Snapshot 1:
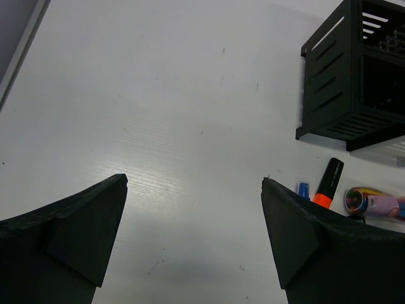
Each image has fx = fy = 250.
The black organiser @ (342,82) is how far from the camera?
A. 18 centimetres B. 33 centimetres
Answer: B.
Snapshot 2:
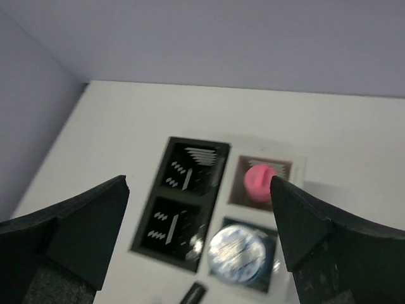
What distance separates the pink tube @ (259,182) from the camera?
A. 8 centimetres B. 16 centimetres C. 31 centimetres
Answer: C.
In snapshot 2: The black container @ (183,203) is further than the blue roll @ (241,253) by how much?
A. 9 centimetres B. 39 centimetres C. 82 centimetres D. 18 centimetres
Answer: A.
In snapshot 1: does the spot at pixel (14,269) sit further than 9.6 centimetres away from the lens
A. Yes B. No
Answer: B.
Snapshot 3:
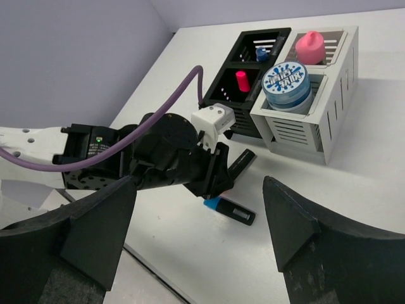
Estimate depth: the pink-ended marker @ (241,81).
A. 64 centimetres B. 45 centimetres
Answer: B.
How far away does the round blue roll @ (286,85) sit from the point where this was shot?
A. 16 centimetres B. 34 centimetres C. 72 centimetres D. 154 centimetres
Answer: B.
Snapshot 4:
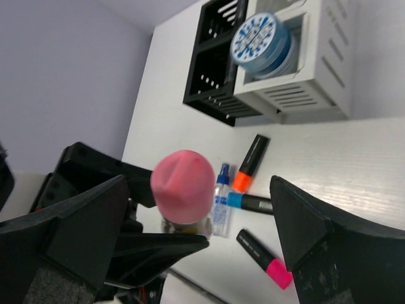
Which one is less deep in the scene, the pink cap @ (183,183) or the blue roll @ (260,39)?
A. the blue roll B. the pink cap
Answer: B.
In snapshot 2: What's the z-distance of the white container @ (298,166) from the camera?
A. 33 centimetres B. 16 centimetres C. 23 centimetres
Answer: A.
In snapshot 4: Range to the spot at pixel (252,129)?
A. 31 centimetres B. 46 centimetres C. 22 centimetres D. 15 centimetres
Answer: B.
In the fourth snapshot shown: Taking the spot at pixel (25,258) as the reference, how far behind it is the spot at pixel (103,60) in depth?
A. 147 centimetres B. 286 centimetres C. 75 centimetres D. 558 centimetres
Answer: C.
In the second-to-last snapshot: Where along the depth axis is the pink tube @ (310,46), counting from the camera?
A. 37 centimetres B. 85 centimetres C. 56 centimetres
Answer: A.
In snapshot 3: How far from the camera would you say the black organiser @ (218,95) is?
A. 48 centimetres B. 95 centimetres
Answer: A.
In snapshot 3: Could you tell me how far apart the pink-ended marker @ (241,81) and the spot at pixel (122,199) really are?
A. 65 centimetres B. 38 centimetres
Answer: B.
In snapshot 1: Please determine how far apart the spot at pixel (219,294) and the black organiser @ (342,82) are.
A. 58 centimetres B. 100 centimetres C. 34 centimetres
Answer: C.
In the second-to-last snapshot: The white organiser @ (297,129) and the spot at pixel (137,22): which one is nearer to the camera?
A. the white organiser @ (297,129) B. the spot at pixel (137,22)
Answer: A.
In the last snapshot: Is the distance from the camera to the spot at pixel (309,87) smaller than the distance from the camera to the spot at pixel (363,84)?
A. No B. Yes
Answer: B.
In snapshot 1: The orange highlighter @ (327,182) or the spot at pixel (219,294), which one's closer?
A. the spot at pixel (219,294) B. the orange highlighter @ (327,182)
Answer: A.
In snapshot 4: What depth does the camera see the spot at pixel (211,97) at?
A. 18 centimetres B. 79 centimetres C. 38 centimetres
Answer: C.
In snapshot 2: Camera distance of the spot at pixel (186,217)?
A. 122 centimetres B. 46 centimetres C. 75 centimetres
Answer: B.
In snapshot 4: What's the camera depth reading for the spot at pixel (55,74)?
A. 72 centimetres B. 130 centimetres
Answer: A.
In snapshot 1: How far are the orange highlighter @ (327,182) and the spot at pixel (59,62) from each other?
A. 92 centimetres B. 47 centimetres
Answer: B.
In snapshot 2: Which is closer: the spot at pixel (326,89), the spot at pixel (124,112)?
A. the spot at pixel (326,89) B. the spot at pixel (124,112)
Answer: A.
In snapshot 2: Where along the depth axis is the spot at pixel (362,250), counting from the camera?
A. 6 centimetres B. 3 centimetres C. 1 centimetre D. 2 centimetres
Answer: A.
